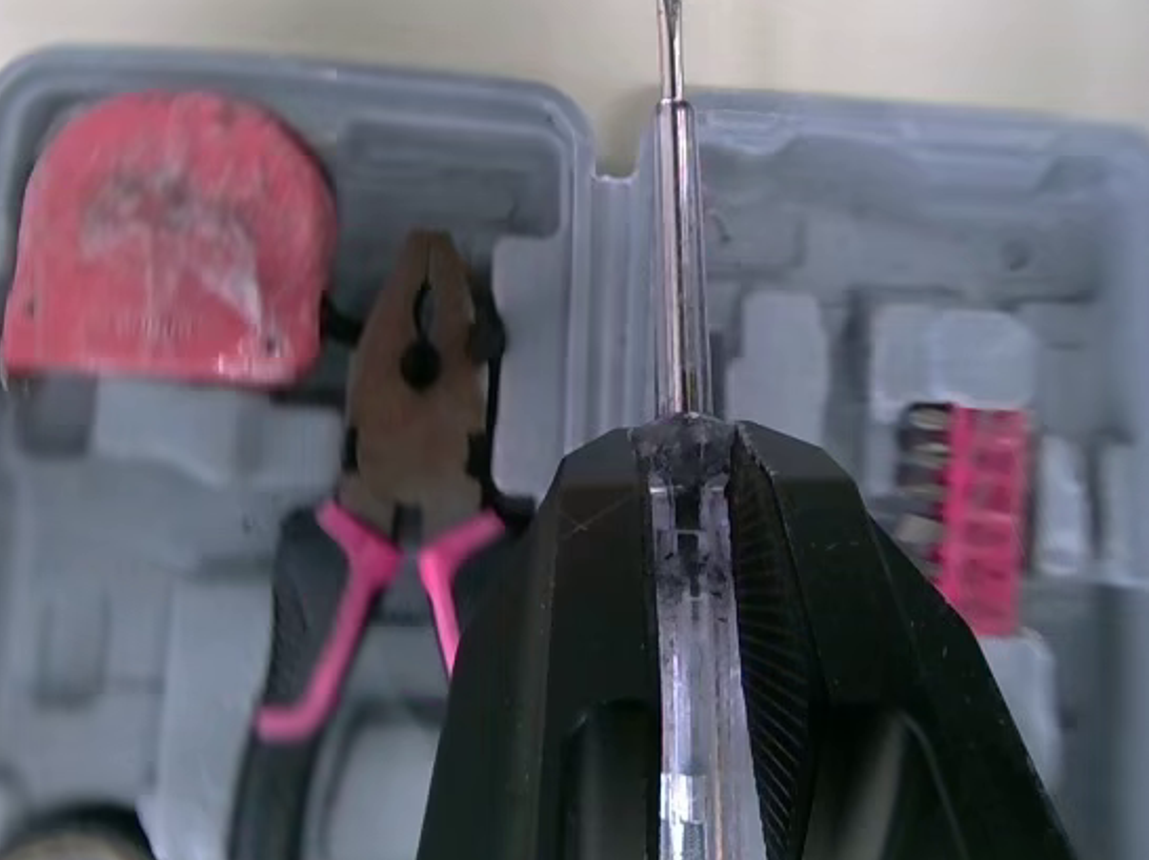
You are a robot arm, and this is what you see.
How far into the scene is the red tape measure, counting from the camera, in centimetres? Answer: 15.6 centimeters
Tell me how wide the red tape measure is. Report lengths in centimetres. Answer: 5.8 centimeters
